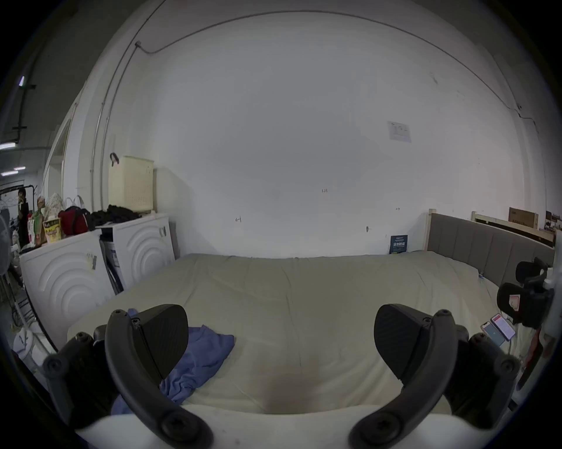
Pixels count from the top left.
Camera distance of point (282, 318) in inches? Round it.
Point (282, 318) sits about 21 inches away.
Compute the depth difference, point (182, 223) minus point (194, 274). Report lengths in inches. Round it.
Point (182, 223) is 17 inches farther back.
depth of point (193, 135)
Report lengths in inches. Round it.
About 45 inches.
